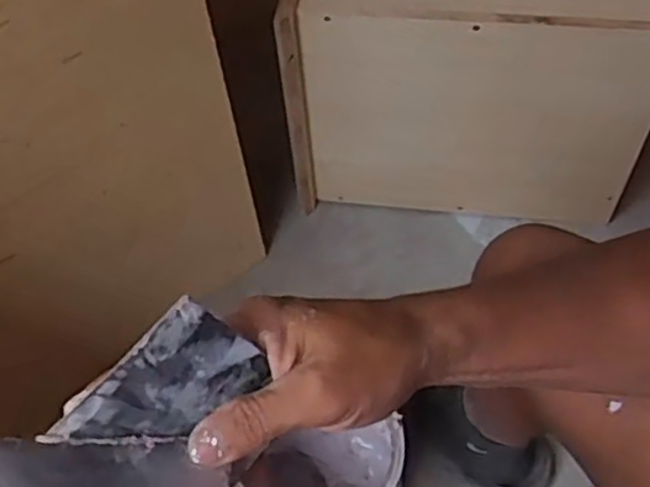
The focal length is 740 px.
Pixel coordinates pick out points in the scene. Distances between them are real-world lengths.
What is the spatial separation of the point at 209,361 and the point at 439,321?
4.37 inches

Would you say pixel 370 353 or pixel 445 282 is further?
pixel 445 282

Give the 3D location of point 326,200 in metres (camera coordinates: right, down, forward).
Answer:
(0.002, -0.066, 1.120)

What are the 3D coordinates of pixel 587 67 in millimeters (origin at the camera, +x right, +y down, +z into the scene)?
(301, -203, 847)

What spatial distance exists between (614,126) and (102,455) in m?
0.795

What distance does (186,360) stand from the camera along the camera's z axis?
0.316 metres

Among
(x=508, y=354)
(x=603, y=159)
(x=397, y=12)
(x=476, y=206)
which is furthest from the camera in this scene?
(x=476, y=206)

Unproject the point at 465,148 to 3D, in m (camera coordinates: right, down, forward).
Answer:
(0.189, -0.128, 0.995)

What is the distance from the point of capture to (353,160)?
1046 millimetres

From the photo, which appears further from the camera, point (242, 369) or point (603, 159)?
point (603, 159)

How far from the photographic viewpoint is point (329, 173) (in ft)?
3.516

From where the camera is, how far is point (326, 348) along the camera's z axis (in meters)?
0.332

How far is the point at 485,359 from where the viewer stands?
370 millimetres

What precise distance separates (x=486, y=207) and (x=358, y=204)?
0.188 meters

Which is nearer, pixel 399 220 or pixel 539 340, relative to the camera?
pixel 539 340

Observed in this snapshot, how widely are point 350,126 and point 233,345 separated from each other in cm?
70.0

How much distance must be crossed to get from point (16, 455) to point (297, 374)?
0.118 meters

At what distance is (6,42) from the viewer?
0.584m

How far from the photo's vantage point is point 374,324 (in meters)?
0.343

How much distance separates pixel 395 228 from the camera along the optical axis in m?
1.094

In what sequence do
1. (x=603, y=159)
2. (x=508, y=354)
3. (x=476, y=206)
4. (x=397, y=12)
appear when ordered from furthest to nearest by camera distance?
(x=476, y=206)
(x=603, y=159)
(x=397, y=12)
(x=508, y=354)

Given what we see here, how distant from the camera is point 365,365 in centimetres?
33.4

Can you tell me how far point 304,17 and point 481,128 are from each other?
0.933 feet
